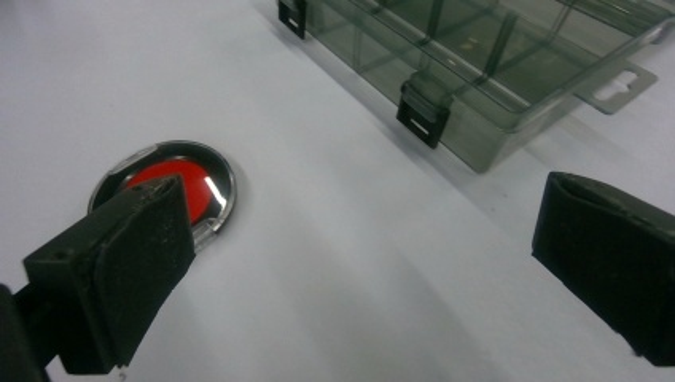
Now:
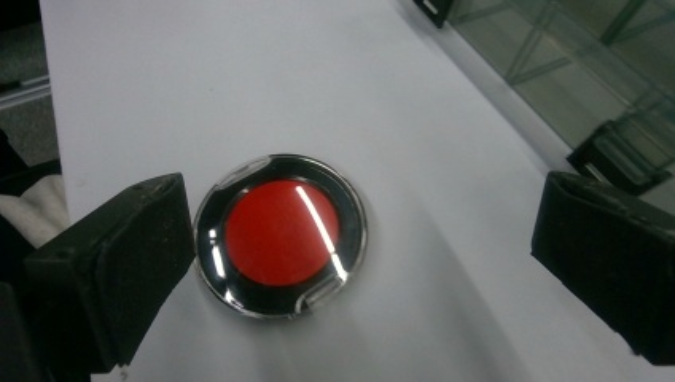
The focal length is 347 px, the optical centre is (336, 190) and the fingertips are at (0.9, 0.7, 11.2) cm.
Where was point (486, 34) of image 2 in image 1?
[341, 40]
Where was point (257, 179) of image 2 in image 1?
[145, 161]
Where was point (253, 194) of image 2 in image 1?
[143, 174]
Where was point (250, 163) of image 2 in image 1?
[140, 150]
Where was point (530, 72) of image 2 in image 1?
[375, 62]
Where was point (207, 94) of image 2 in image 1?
[107, 108]
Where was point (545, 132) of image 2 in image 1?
[385, 104]
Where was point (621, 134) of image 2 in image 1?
[414, 88]
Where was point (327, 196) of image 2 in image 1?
[205, 168]
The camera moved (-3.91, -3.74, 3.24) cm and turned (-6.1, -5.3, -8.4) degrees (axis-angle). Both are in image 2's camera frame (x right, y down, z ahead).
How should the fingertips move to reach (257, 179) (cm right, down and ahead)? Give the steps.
Match in image 1: (145, 161)
Lens distortion: small
Without the rotation = (145, 161) rotated by (6.1, 5.3, 8.4) degrees = (190, 101)
Shift in y = 101 - 179 = -78 px
Pixels from centre = 101 - 190 = -89 px
Depth = (focal length * move down - pixels from centre * move ahead) / shift = (347 * (-3.74) - (-89) * 3.24) / (-78) = (-1297.78 - (-288.36)) / (-78) = -1009.42 / (-78) = 12.9 cm
Right of the camera = (x - centre x) * depth / focal length = (257 - 336) * 12.9 / 347 = -2.9 cm
Down from the camera = (y - centre y) * depth / focal length = (179 - 190) * 12.9 / 347 = -0.4 cm
Offset = (right, down, depth) - fingertips = (-2.9, -0.4, 12.9) - (0.9, 0.7, 11.2) = (-3.8, -1.1, 1.7) cm
Would closing now pinch that exact spot? no
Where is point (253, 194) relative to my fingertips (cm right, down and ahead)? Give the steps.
Match in image 1: (143, 174)
Lens distortion: small
Without the rotation = (143, 174) rotated by (6.1, 5.3, 8.4) degrees = (187, 113)
Shift in y = 113 - 194 = -81 px
Pixels from centre = 113 - 190 = -77 px
Depth = (focal length * move down - pixels from centre * move ahead) / shift = (347 * (-3.74) - (-77) * 3.24) / (-81) = (-1297.78 - (-249.48)) / (-81) = -1048.3 / (-81) = 12.9 cm
Right of the camera = (x - centre x) * depth / focal length = (253 - 336) * 12.9 / 347 = -3.1 cm
Down from the camera = (y - centre y) * depth / focal length = (194 - 190) * 12.9 / 347 = 0.1 cm
Offset = (right, down, depth) - fingertips = (-3.1, 0.1, 12.9) - (0.9, 0.7, 11.2) = (-4.0, -0.6, 1.7) cm
Would closing now pinch that exact spot? no
